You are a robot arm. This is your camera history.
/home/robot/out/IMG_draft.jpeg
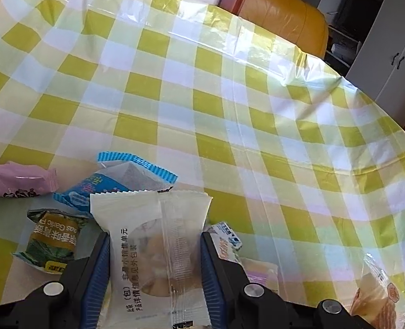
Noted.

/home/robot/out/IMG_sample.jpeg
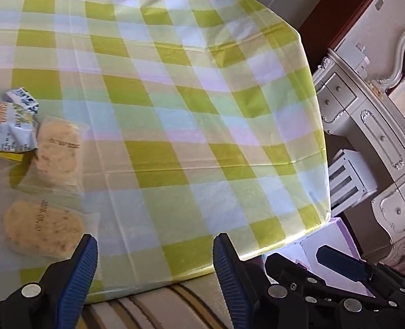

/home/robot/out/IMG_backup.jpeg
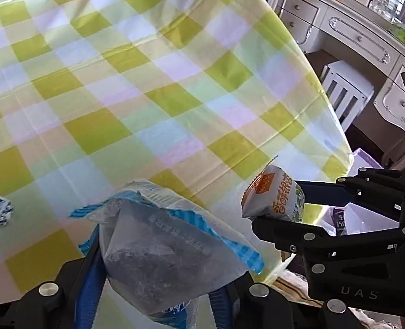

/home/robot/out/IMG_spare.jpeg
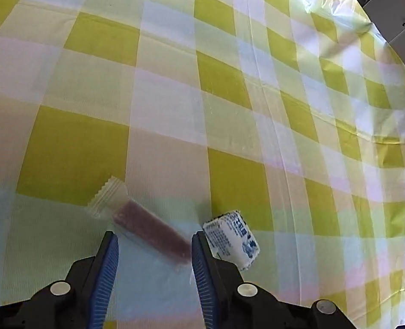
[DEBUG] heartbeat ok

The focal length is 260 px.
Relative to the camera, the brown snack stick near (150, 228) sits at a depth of thirteen centimetres.
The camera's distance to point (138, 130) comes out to sixteen centimetres.
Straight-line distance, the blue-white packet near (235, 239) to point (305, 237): nine centimetres.
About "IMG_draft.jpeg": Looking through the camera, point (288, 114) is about fifty-two centimetres away.
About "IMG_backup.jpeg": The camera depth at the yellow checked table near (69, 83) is thirty centimetres.
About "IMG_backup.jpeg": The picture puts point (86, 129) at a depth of twenty-six centimetres.
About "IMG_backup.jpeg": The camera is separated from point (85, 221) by nineteen centimetres.
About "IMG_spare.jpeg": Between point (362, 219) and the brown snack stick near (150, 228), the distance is twenty-nine centimetres.
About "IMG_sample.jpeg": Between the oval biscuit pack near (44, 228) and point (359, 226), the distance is two hundred one centimetres.
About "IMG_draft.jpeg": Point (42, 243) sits sixteen centimetres from the camera.
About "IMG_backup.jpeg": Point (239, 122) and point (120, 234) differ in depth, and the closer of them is point (120, 234).
